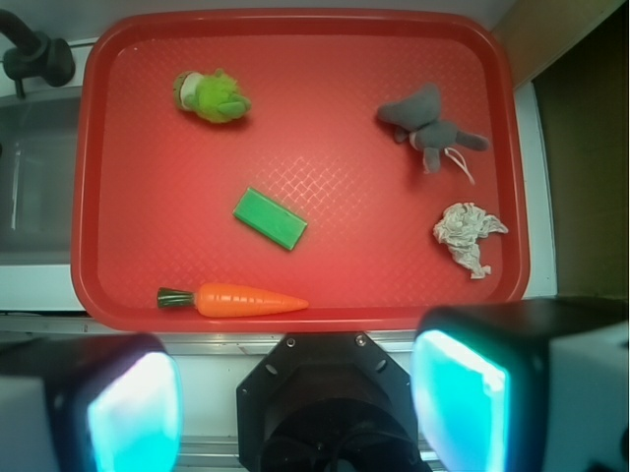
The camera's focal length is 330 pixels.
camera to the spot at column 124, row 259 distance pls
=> It's roughly 0.287 metres from the lens.
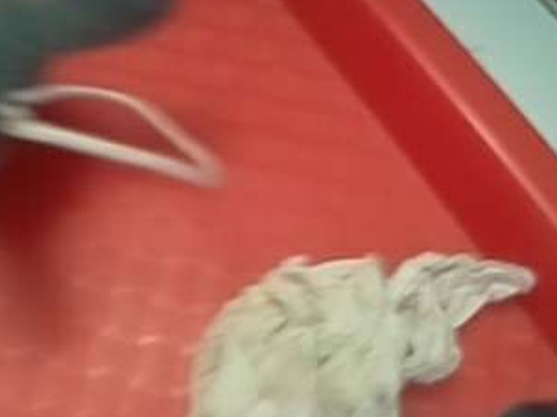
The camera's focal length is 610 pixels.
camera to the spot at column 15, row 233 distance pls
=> It's roughly 0.122 metres from the lens.
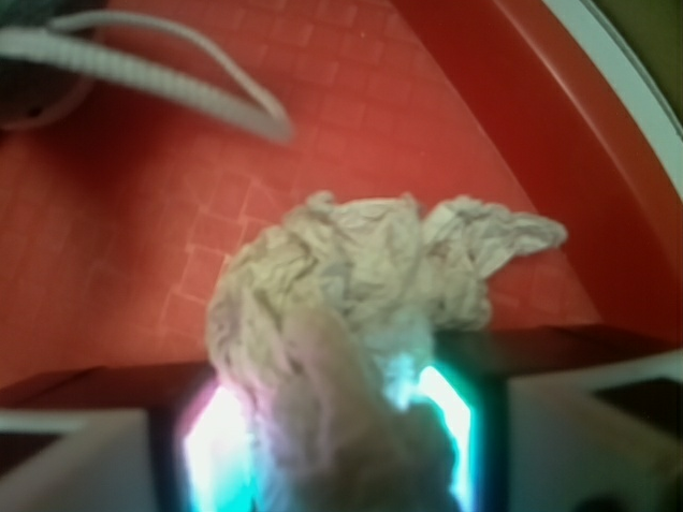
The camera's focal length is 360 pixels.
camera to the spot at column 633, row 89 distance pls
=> It's roughly 0.084 metres from the lens.
